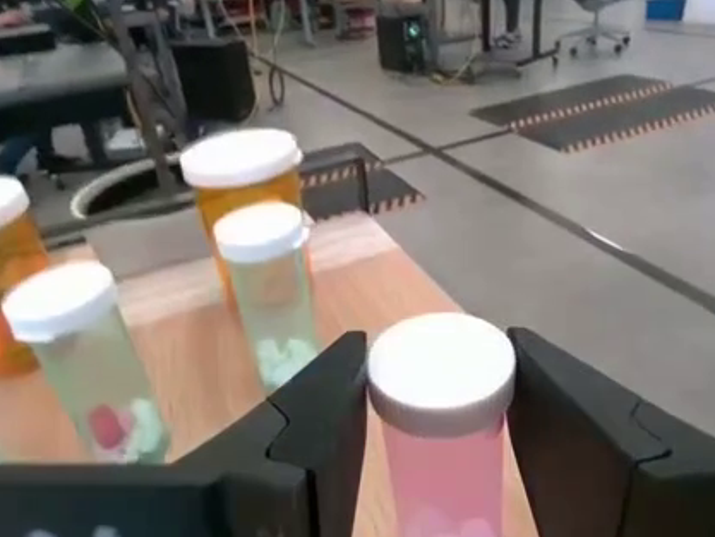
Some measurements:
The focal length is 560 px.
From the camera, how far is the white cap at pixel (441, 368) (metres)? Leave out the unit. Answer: 0.092
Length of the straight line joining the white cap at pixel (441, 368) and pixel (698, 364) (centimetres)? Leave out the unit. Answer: 176.9
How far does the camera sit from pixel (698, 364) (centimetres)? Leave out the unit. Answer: 154.8
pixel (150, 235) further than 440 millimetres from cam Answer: No
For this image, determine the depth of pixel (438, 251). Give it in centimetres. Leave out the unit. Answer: 228.1
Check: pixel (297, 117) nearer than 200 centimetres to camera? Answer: No
